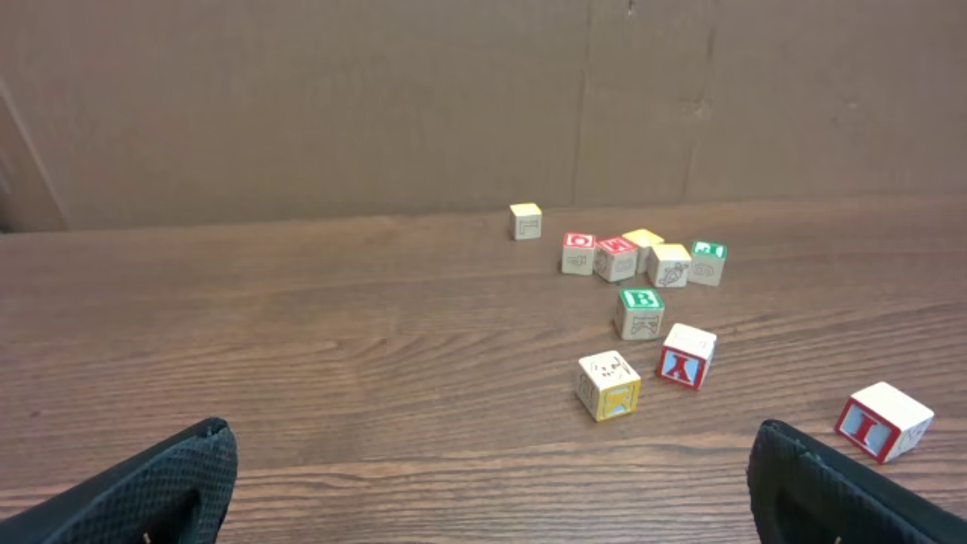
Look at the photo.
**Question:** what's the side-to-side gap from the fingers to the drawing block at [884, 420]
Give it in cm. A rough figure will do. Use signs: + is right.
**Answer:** +23

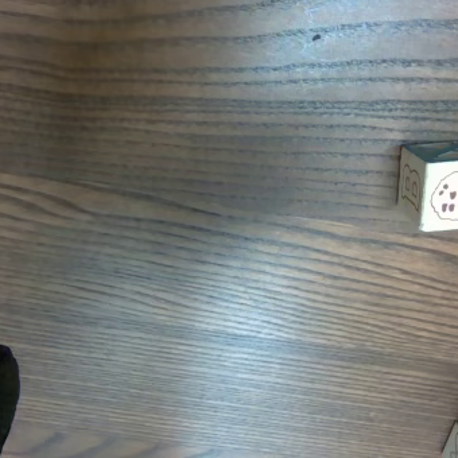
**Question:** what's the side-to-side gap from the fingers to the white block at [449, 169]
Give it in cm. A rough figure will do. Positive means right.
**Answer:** +8

